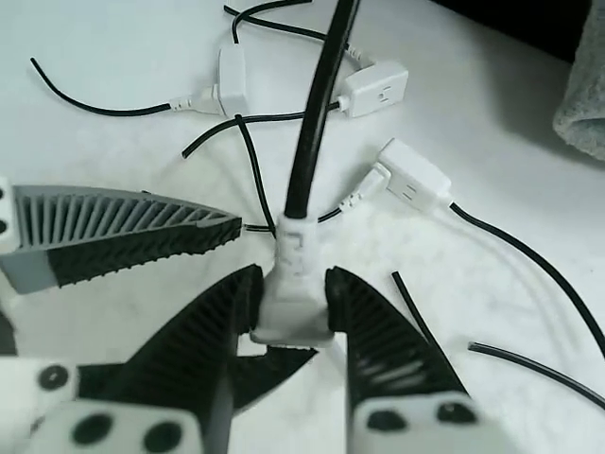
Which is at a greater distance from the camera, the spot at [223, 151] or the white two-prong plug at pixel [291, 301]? I think the spot at [223, 151].
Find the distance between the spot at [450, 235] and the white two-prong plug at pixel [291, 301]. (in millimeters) Just about 198 millimeters.
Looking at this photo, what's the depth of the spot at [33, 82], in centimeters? 35.1 centimeters.
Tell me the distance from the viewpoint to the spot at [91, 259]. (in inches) Depth: 4.8 inches.
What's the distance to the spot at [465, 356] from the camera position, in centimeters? The camera is 24.8 centimeters from the spot at [465, 356].
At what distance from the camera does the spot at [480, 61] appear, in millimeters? The spot at [480, 61] sits about 381 millimeters away.
